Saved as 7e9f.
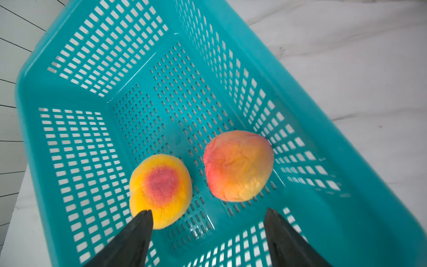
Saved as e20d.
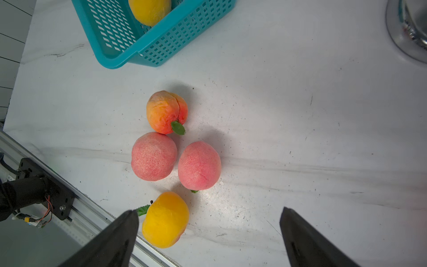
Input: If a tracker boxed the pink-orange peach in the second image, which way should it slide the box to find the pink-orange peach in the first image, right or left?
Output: right
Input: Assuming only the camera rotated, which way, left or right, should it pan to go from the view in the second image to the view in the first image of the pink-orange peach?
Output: left
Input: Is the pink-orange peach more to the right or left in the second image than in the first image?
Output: left
